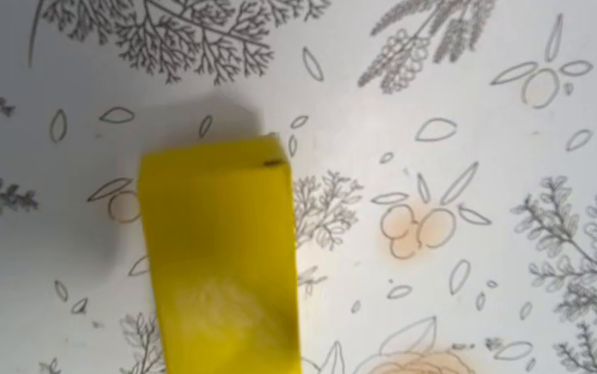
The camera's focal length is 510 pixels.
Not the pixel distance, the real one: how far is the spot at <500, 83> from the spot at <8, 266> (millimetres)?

Approximately 113 millimetres.

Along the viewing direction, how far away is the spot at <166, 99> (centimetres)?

Estimated at 10.1 centimetres.

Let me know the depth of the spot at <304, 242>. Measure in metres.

It's 0.121 metres away.

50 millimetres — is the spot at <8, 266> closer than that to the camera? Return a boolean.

False

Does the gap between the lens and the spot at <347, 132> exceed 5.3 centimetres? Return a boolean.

True

